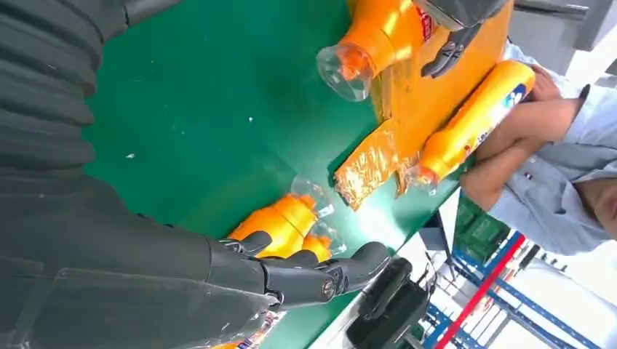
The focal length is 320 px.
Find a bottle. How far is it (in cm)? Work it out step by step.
Position in the image: (506, 85)
Endpoints: (414, 186), (525, 65)
Apparent size = sqrt((525 - 414)^2 + (186 - 65)^2) = 164 px
True size: about 28.2 cm
Distance from the camera = focal length * true size / apparent size = 320 * 28.2 / 164 = 55.0 cm
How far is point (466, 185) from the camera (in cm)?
72.4
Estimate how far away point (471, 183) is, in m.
0.71
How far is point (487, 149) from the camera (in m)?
0.69
